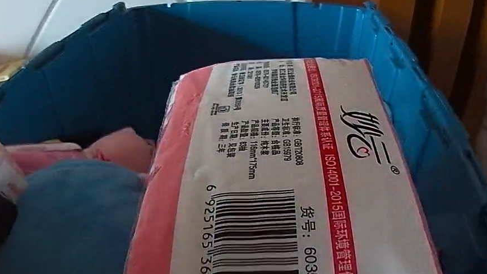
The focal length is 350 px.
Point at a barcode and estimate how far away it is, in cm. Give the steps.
Location: (254, 250)
Edge pixels: (210, 255), (298, 253)
Size in pixels = √((298 − 210)² + (255 − 253)²) = 88 px
Physical size ≈ 2.1 cm
Distance from the camera = focal length × physical size ÷ size in pixels = 350 × 2.1 ÷ 88 = 8.4 cm
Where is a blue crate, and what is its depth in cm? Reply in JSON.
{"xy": [108, 78], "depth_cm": 41.4}
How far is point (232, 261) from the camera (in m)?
0.078
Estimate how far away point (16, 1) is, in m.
0.516
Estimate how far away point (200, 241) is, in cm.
8.2
